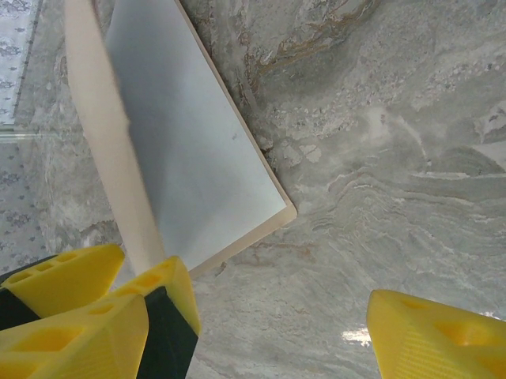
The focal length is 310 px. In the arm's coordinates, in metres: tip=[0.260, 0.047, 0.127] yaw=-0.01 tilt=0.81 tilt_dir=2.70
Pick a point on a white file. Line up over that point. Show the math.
White file: at (190, 158)
Where the gripper would land: (394, 229)
Error right in the picture ≈ -0.188 m
Error up in the picture ≈ 0.039 m
Picture right, in the arm's axes = (cos(yaw), sin(yaw)) = (cos(-0.01), sin(-0.01)) = (1.000, -0.010)
Picture up, in the arm's axes = (-sin(yaw), cos(yaw)) = (0.010, 1.000)
Move = error right × picture right + error up × picture up = -0.188 × (1.000, -0.010) + 0.039 × (0.010, 1.000) = (-0.188, 0.041) m
New position = tip + move = (0.260, 0.047) + (-0.188, 0.041) = (0.072, 0.088) m
Length of the move = √((-0.188)² + 0.041²) = 0.192 m
Lined up already (within 0.02 m)? 0.192 ≥ 0.02, so no
